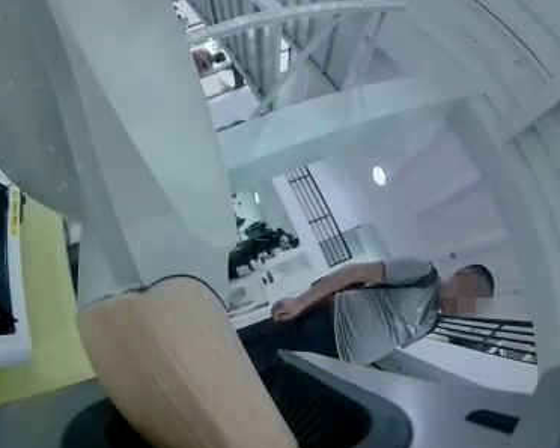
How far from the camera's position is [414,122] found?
1.26 metres

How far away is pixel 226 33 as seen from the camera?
0.61m

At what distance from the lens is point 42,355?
20.5cm

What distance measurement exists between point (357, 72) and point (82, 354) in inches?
59.95

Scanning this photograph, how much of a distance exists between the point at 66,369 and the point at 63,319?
0.311 ft

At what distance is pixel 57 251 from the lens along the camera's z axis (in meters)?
0.33

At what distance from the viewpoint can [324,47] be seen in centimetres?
115.1

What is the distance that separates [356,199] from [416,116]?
19.352ft

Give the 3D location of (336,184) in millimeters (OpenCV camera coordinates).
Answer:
(1707, -1201, 6922)

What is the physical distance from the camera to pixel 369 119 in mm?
1054

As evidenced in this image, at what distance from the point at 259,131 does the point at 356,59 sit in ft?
2.02

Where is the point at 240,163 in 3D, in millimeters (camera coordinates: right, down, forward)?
(-164, -261, 944)

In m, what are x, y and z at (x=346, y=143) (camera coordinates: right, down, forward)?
(0.355, -0.419, 1.178)

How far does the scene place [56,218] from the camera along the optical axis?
0.35m

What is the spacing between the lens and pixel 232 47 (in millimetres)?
1243

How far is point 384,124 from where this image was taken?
3.759 ft
